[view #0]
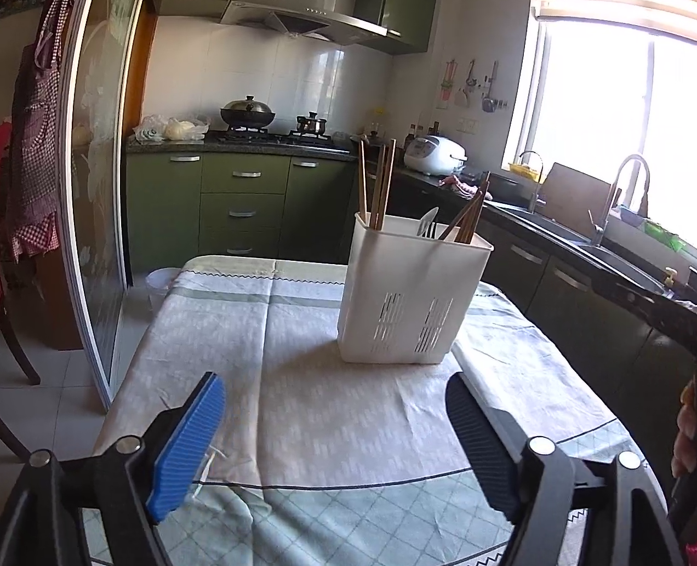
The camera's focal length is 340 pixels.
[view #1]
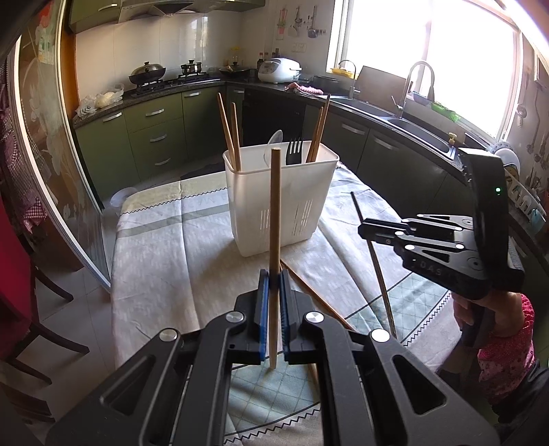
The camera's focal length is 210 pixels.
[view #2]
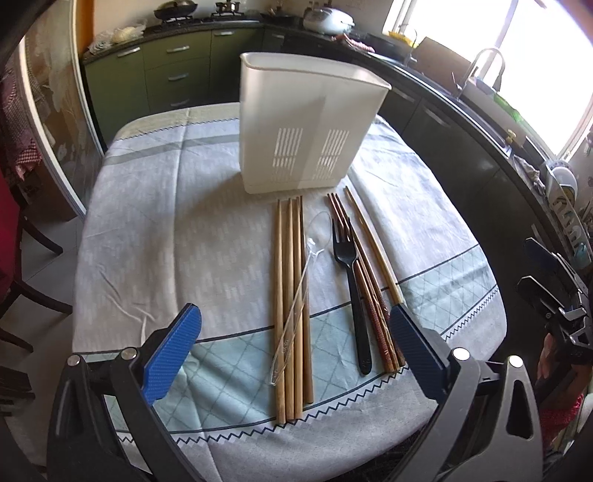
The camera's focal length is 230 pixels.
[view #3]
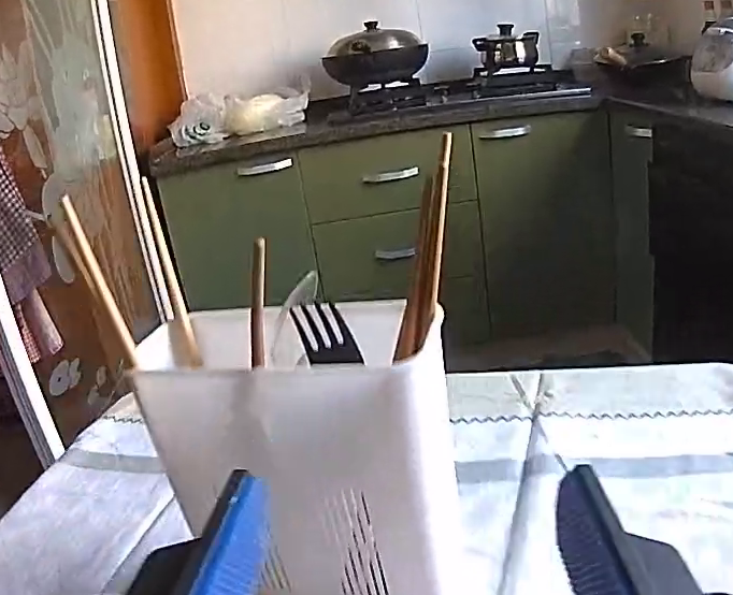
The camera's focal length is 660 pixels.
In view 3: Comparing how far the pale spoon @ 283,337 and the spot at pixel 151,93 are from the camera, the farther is the spot at pixel 151,93.
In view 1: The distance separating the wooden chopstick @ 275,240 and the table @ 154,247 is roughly 29.4 centimetres.
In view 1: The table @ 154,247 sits 33.1 centimetres from the camera.
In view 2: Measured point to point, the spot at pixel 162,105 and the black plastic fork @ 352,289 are 176.9 centimetres apart.
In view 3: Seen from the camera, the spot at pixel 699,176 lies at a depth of 127.0 centimetres.
